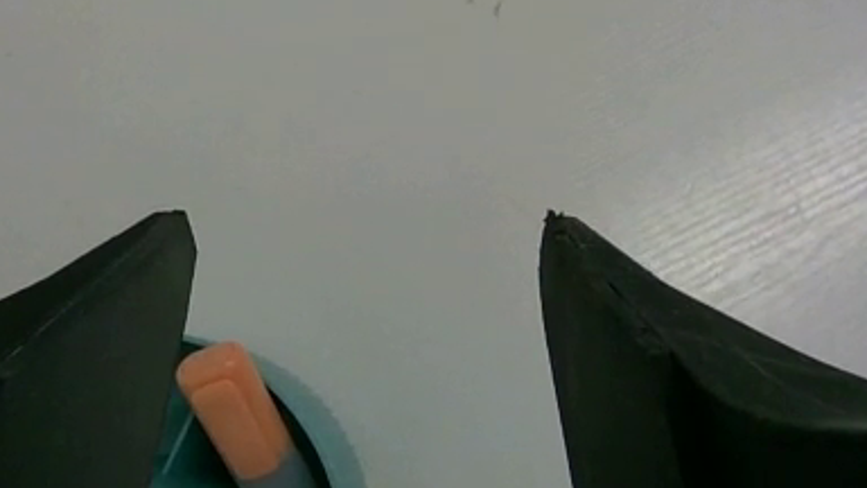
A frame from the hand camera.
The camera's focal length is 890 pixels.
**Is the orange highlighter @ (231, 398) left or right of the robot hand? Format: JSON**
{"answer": "left"}

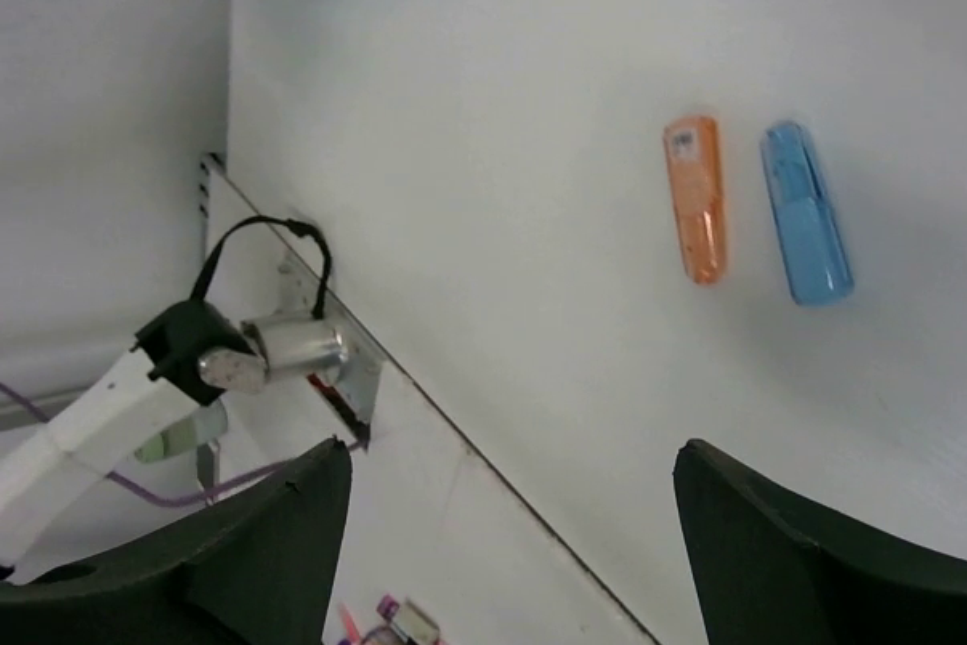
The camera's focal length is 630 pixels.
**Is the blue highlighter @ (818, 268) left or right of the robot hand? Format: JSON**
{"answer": "right"}

